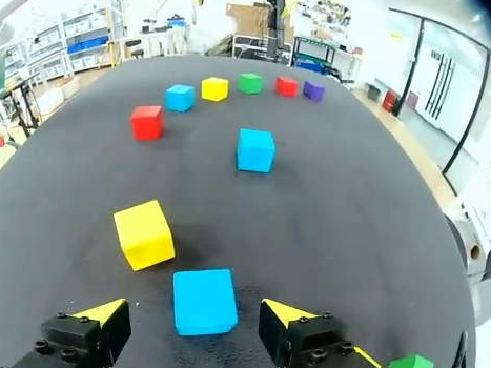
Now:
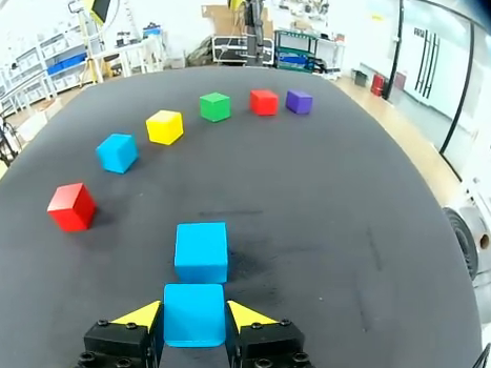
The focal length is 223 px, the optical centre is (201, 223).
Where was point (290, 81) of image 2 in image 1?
[307, 77]
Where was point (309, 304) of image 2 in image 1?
[322, 194]
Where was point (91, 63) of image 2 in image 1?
[112, 47]
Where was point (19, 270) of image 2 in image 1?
[84, 164]
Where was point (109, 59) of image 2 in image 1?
[131, 44]
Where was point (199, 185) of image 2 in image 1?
[241, 124]
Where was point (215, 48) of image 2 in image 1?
[235, 47]
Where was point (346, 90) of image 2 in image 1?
[358, 97]
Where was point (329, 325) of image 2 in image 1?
[338, 209]
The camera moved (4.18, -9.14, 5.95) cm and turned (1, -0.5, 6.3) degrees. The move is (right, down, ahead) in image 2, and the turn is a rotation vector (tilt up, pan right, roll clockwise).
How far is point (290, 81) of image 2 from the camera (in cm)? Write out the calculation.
Match in image 1: (307, 77)
Lens distortion: too large to triangulate
Estimated depth ≈ 39.5 cm
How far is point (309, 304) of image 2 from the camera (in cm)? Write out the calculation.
Match in image 1: (322, 194)
Lens distortion: too large to triangulate
Estimated depth ≈ 13.0 cm
